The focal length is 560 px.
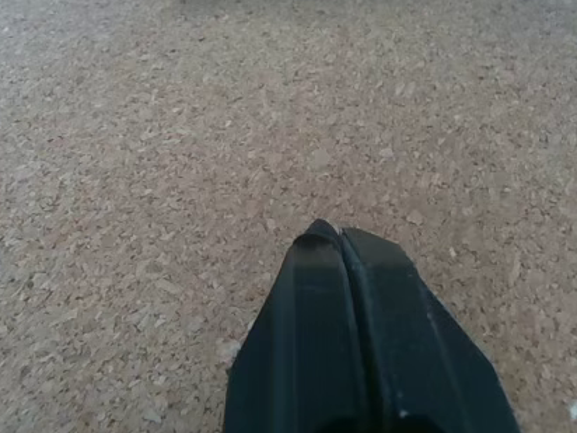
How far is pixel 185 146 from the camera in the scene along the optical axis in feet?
0.452

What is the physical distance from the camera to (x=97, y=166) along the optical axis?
0.135 m

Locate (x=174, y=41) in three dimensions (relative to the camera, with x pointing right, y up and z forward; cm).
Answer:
(-3.6, 5.6, 17.3)

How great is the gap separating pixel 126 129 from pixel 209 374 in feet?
0.246

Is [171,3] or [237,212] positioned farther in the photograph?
[171,3]

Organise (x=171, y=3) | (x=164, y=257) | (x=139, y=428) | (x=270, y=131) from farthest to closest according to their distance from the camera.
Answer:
(x=171, y=3) > (x=270, y=131) > (x=164, y=257) > (x=139, y=428)

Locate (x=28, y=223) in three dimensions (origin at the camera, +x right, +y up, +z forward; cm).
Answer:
(-5.8, -0.2, 12.4)

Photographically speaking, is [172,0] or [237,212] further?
[172,0]

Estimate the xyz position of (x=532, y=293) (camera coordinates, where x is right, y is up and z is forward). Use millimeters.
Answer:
(45, -14, 102)

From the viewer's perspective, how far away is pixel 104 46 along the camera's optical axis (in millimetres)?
174

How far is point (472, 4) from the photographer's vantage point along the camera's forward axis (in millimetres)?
175

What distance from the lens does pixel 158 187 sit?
128 mm

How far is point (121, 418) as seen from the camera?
92 mm

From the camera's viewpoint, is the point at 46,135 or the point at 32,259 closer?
the point at 32,259

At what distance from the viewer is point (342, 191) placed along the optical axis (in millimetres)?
123

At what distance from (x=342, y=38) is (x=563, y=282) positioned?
0.099m

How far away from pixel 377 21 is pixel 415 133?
5.6 cm

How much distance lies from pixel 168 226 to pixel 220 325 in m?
0.028

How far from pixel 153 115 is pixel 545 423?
0.114 metres

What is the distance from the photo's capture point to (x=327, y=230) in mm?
102

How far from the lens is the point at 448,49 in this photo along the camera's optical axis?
0.159 m

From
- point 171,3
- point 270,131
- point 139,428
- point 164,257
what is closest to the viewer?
point 139,428

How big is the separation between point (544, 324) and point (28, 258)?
0.336 ft
